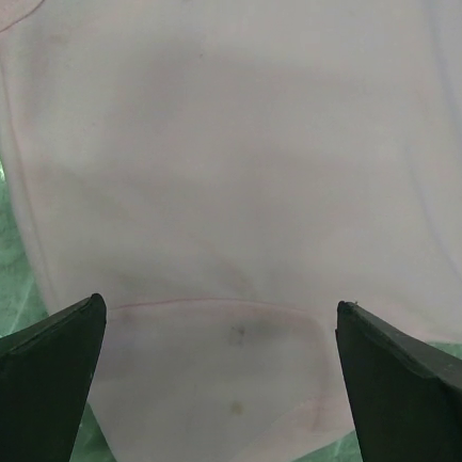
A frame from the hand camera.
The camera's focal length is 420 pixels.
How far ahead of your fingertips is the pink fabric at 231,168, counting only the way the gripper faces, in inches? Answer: about 3.8in
